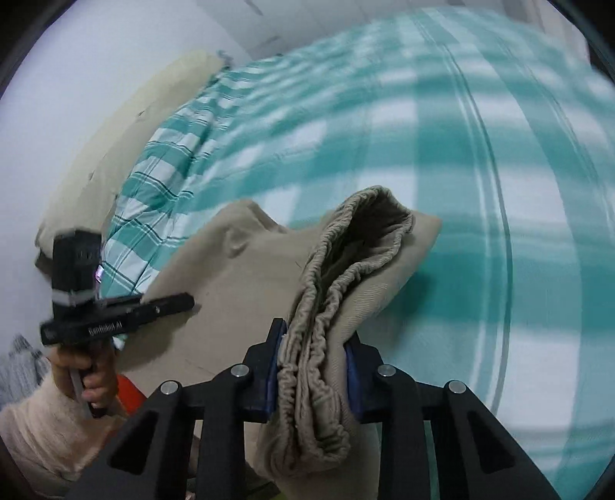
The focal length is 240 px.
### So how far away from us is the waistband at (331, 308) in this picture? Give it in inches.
4.0

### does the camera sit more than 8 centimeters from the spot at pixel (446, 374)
Yes

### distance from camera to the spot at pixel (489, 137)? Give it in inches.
7.9

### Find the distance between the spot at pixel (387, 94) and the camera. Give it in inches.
13.3

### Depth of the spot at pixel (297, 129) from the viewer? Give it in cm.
44.1

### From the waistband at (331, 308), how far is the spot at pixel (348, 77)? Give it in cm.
61.7

